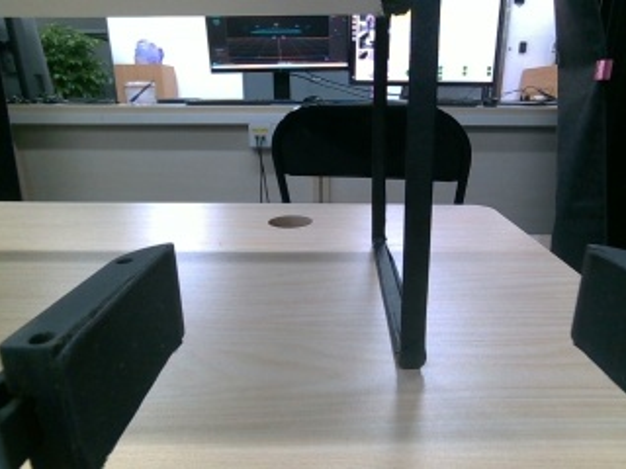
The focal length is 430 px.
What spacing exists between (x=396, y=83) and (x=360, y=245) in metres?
1.50

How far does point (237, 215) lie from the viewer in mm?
513

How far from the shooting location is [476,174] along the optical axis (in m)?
1.55

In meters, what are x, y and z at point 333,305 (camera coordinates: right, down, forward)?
(0.014, 0.049, 0.290)

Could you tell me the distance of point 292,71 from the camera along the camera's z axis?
1.83m

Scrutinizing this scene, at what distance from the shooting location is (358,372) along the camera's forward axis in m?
0.22

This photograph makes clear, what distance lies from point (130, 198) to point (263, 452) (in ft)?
5.35

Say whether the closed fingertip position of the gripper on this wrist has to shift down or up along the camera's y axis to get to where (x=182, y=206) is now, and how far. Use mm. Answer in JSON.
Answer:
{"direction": "up", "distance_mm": 43}

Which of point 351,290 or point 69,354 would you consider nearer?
point 69,354

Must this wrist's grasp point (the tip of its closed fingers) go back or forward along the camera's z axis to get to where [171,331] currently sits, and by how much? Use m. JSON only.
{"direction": "back", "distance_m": 0.019}

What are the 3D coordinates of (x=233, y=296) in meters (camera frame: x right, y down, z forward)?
(-0.056, 0.044, 0.309)

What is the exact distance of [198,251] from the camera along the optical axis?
1.307 ft

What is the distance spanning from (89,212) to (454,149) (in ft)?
2.23

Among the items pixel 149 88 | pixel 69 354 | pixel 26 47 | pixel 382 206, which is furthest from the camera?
pixel 26 47

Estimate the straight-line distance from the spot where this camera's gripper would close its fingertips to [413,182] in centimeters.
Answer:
8.7

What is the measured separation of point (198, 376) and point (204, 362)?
1.3cm

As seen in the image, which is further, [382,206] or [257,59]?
[257,59]

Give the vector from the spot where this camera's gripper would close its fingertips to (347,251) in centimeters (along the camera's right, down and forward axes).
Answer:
(1.7, 0.9, 27.9)

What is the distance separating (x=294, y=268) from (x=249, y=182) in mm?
1282

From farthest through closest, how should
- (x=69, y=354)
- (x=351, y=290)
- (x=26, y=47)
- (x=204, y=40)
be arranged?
(x=204, y=40)
(x=26, y=47)
(x=351, y=290)
(x=69, y=354)

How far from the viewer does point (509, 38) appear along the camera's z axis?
13.700ft

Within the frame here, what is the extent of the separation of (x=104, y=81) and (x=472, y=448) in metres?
4.99

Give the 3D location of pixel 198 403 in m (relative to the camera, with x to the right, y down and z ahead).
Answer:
(-0.053, 0.079, 0.202)

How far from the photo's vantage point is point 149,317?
8.2 cm

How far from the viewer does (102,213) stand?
52.8cm

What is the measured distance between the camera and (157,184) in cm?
162.1

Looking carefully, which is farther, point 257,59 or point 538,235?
point 257,59
